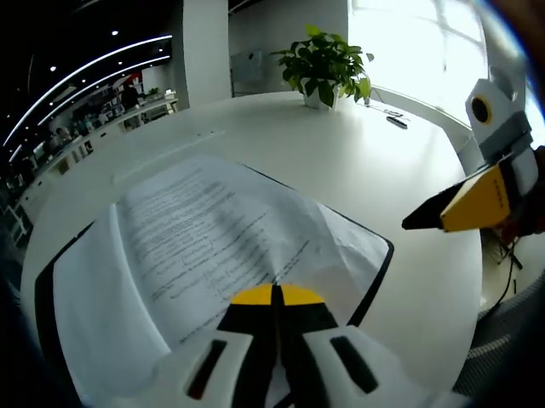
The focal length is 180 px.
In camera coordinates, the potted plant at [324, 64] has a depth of 46.8 cm.
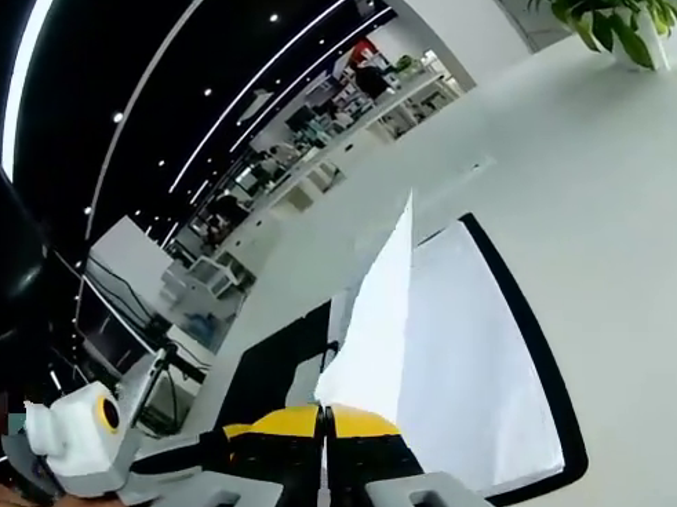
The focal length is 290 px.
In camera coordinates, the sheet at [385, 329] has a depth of 14.4 cm.
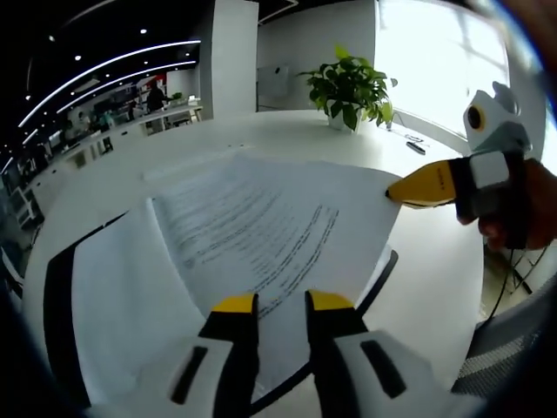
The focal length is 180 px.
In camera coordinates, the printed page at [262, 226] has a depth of 20.4 cm.
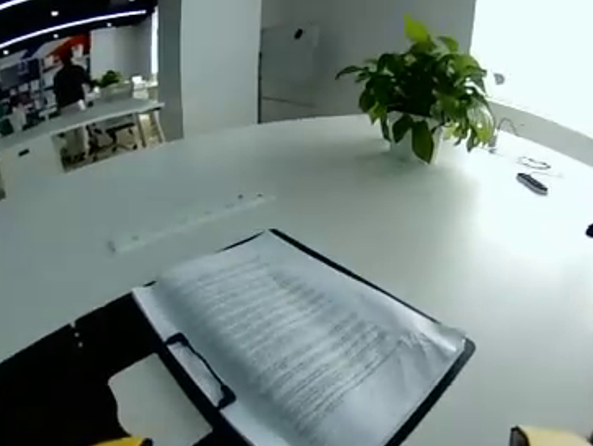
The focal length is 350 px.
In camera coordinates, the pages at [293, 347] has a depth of 28.8 cm.
